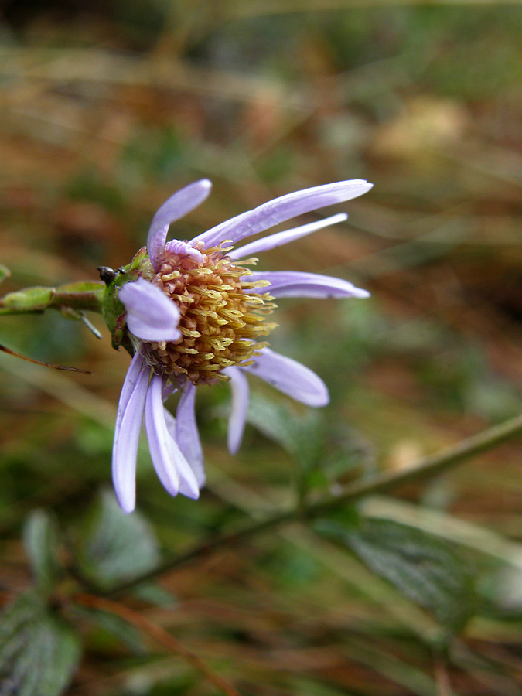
Estimate the yellow disc floret's real width, not how big it looks in the image. In mm, please. Leave out the unit.

12

Need to know how long the pale purple ray petal located at (283, 211) is before moving on. In mm, please. Leave out the unit.

16

Distance of the pale purple ray petal located at (283, 211) from the lens? In mm, please. Leave out the unit.

74

